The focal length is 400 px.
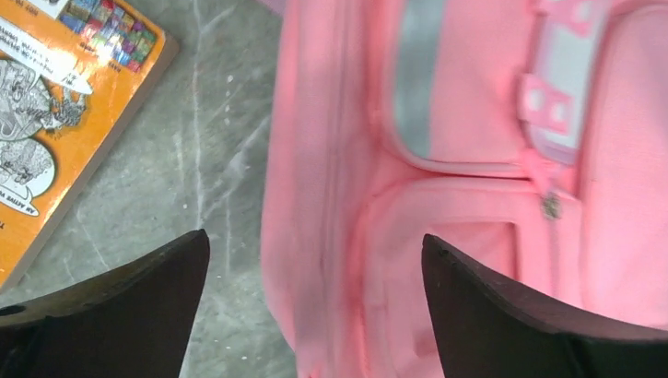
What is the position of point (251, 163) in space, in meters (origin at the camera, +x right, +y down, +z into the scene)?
(-0.060, -0.018, 0.289)

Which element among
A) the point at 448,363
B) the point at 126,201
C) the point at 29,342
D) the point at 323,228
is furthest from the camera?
the point at 126,201

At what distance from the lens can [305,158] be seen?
0.601 feet

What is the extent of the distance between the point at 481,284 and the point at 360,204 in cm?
10.7

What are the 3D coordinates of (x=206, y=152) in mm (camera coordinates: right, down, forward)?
(-90, -26, 281)

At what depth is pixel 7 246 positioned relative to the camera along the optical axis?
0.777ft

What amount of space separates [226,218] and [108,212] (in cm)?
8.0

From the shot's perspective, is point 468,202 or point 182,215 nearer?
point 468,202

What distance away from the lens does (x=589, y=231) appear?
0.260 m

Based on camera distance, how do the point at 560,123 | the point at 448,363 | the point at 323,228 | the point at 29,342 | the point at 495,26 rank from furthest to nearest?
the point at 560,123 → the point at 495,26 → the point at 323,228 → the point at 448,363 → the point at 29,342

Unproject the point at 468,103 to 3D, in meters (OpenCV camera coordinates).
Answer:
(0.072, -0.046, 0.215)

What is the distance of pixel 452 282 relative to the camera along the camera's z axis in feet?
0.367

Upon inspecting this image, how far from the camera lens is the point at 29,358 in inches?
2.38

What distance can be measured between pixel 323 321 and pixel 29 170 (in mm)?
199

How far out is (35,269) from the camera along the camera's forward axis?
26.5cm

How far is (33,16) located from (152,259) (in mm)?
209

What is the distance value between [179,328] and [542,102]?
226mm

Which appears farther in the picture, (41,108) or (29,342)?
(41,108)

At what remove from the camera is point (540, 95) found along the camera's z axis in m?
0.233

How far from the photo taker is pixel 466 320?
0.101 m

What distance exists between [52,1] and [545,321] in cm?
29.0

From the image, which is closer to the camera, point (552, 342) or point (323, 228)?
point (552, 342)

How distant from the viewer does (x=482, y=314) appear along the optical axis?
91mm
